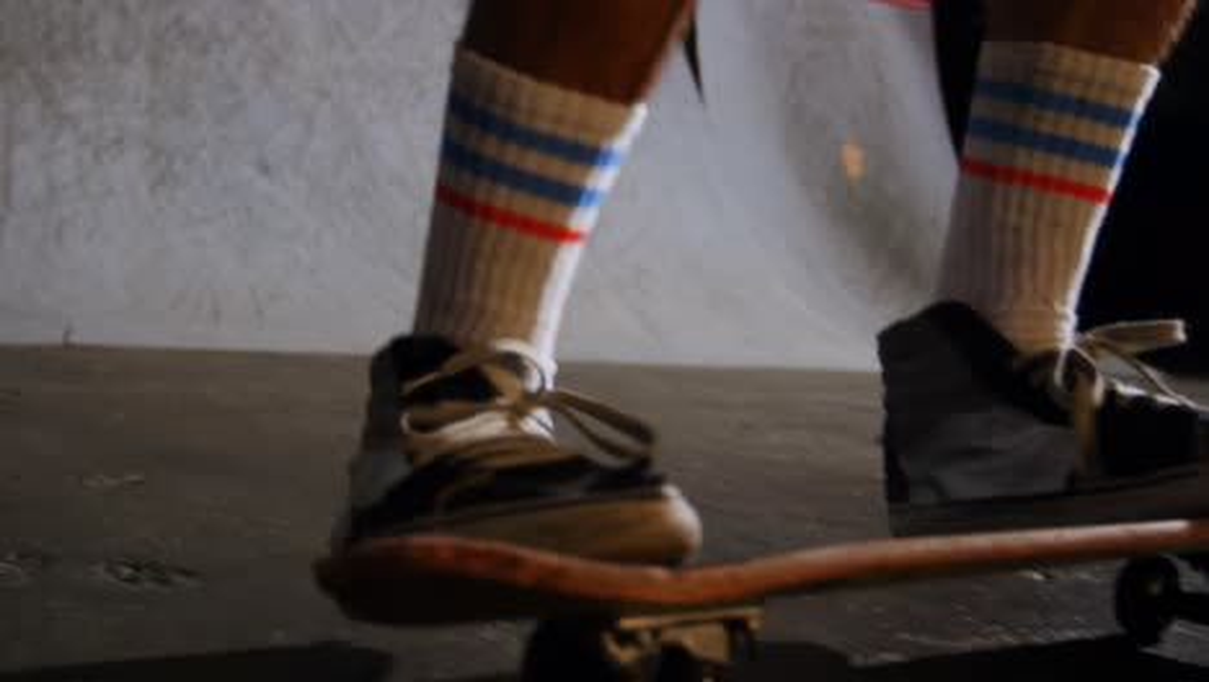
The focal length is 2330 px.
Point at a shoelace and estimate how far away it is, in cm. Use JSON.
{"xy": [517, 419], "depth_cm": 143.5}
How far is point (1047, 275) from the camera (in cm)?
179.1
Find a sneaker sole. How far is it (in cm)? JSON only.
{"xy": [582, 528], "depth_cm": 131.8}
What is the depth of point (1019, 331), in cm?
177.9
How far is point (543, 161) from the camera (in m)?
1.456
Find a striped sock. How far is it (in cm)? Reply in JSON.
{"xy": [515, 202], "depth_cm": 146.7}
